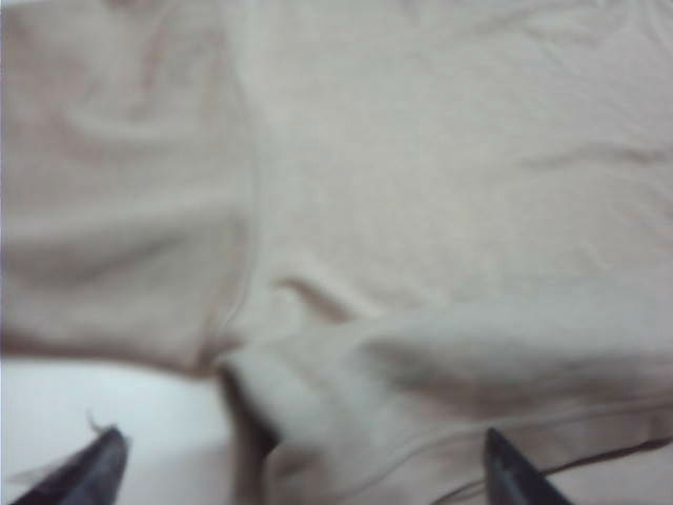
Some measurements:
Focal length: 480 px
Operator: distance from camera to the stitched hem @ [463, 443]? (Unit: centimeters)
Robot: It's about 18 centimeters away.
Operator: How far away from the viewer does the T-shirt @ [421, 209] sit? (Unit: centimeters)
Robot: About 23 centimeters from the camera.
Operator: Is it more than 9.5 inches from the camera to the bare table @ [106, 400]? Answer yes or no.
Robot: no
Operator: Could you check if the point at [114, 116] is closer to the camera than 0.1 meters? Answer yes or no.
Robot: no
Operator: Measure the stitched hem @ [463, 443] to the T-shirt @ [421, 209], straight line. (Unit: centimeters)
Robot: My estimate is 11 centimeters.
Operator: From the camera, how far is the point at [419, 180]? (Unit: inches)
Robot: 10 inches, roughly.
